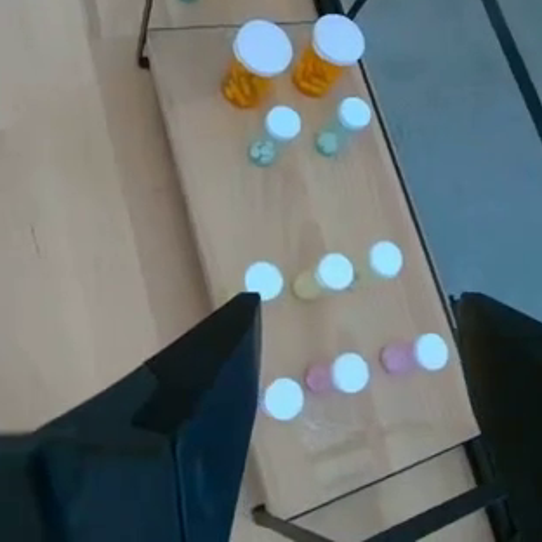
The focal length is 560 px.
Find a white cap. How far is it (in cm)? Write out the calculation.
Location: (263, 47)
Opposite edges: (242, 26), (284, 68)
Span in the image = sqrt((284 - 242)^2 + (68 - 26)^2) = 59 px
Actual span ≈ 4.5 cm
Distance = focal length * actual span / span in the image = 560 * 4.5 / 59 = 42.7 cm
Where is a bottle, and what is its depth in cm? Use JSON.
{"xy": [353, 115], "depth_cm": 44.9}
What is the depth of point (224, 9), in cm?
56.5
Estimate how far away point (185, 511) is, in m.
0.065
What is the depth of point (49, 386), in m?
0.410
